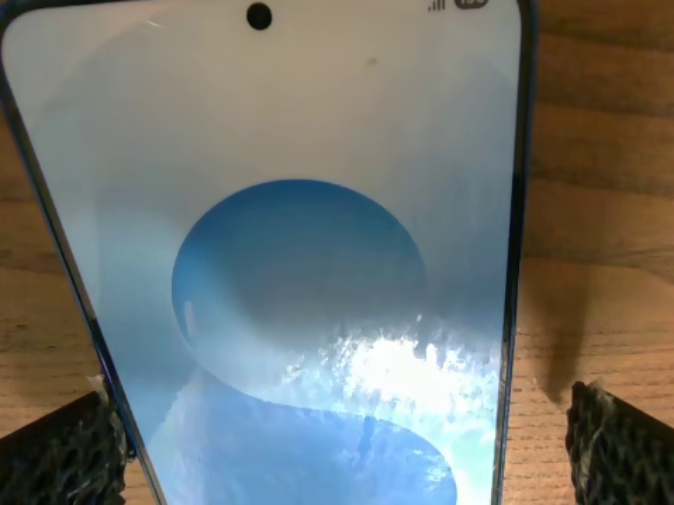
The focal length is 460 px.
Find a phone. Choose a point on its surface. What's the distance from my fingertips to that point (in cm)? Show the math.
Where the fingertips would meet: pixel (350, 414), depth ≈ 9.5 cm
Phone: pixel (272, 144), depth ≈ 7.5 cm
Ahead = object depth − fingertip depth = 7.5 − 9.5 = -2.0 cm
Right of the fingertips ≈ -1.3 cm
Down from the fingertips ≈ -5.1 cm
Distance = √(ahead² + right² + down²) = √((-2.0)² + (-1.3)² + (-5.1)²) = 5.6 cm
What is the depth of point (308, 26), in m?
0.07
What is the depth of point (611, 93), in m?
0.08
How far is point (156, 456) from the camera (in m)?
0.10
